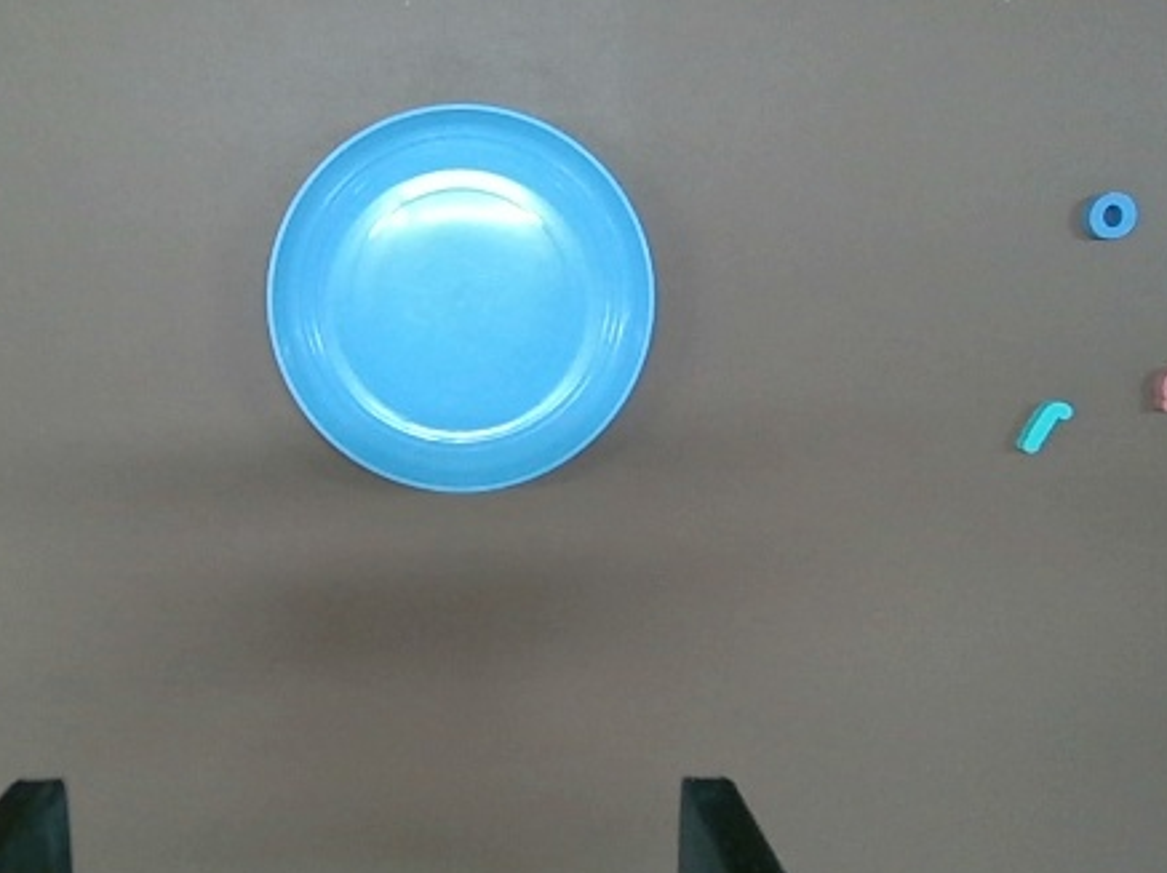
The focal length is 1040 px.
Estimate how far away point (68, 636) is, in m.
0.575
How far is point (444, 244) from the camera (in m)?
0.541
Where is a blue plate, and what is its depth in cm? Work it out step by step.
Position in the image: (463, 276)
Edges: (268, 297), (652, 297)
Size in the image = 652 - 268 = 384 px
True size ≈ 19.7 cm
Depth = focal length * true size / size in the image = 1040 * 19.7 / 384 = 53.4 cm
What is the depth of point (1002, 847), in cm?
60.4
